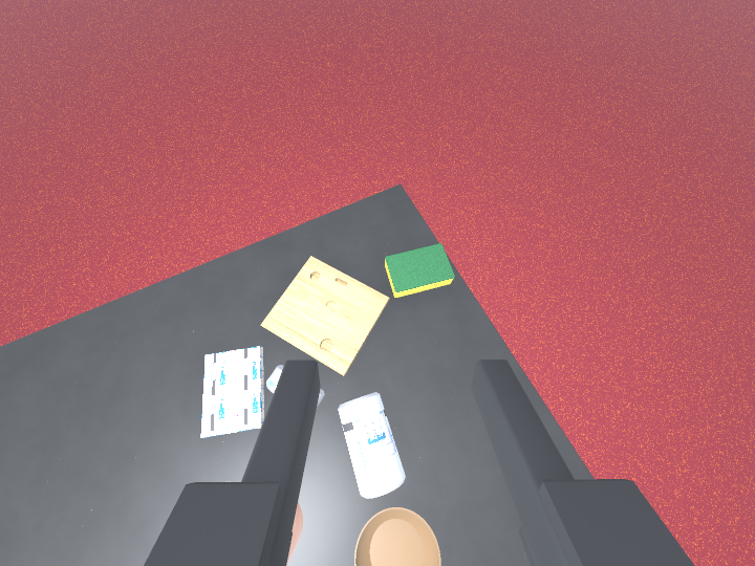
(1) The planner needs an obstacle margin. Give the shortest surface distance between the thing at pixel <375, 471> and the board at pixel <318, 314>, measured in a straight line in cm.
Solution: 4.1 cm
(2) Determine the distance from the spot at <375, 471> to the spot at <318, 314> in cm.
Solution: 25.2 cm
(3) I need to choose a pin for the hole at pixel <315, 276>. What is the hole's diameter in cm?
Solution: 1.9 cm
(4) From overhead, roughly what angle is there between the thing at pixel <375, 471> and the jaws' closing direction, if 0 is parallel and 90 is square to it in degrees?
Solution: 72°
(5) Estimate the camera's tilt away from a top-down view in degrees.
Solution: 22°
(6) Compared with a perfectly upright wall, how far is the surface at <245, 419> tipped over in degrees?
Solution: 90°
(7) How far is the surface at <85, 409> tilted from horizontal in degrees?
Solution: 0°
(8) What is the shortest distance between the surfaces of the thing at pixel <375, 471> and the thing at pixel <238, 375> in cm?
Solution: 12.2 cm
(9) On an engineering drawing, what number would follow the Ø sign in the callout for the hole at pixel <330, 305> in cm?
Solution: 1.6 cm
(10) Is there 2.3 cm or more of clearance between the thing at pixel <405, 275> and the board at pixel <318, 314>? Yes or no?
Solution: no
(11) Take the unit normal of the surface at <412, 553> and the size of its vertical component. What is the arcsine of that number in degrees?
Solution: 90°
